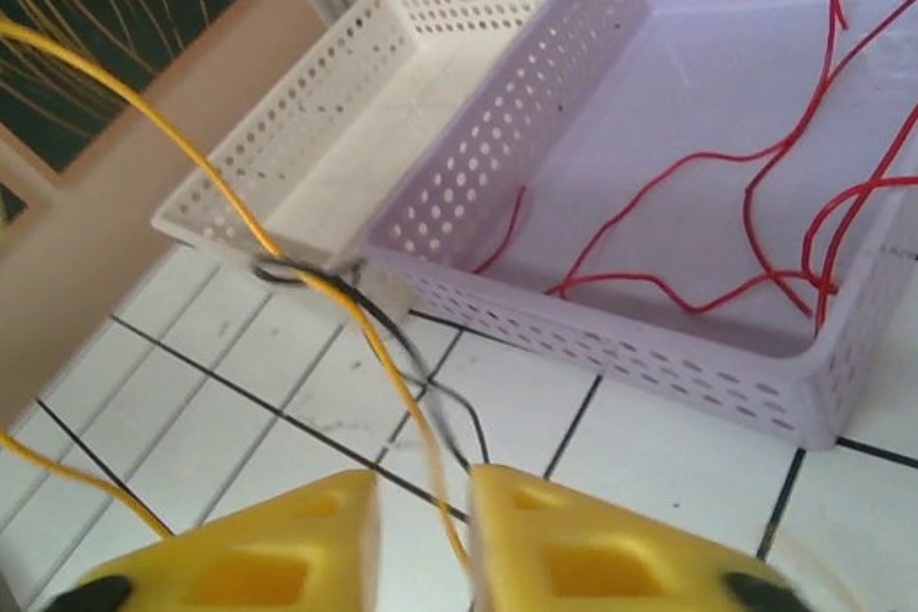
Q1. Is the target, the lilac basket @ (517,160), left or right of where the fingers are? Tell me briefly.
A1. Confirmed: right.

Q2. how far forward must the claw go to be level with the lilac basket
Measure in cm. Tell me briefly.
A2. Around 38.9 centimetres forward.

